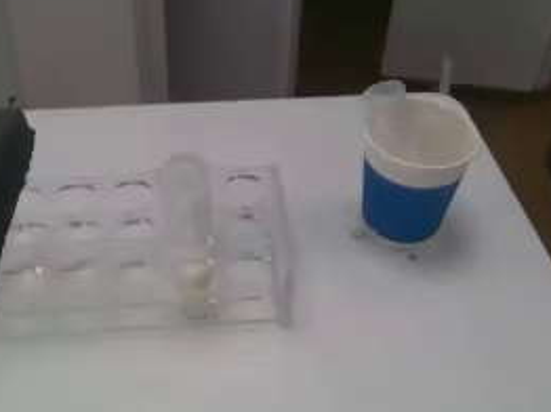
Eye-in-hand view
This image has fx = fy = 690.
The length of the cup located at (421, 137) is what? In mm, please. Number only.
107
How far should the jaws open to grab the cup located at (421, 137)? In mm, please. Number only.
64
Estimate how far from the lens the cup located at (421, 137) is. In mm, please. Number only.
470
